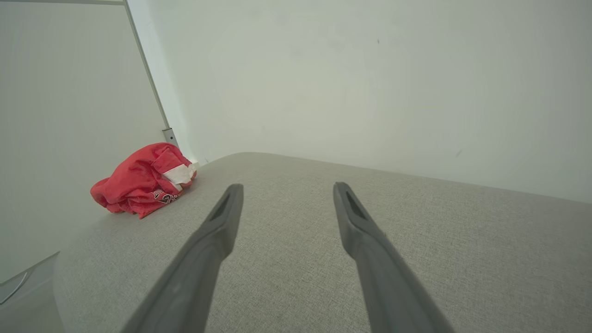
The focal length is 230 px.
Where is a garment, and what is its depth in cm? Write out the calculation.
Position in the image: (140, 182)
Opposite edges: (126, 159), (163, 205)
Size in pixels = sqrt((163 - 126)**2 + (205 - 159)**2) = 59 px
Real size ~ 10.3 cm
Distance from the camera = focal length * real size / size in pixels = 230 * 10.3 / 59 = 40.2 cm
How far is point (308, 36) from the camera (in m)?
0.582
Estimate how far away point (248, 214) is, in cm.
35.6
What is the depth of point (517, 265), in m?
0.210
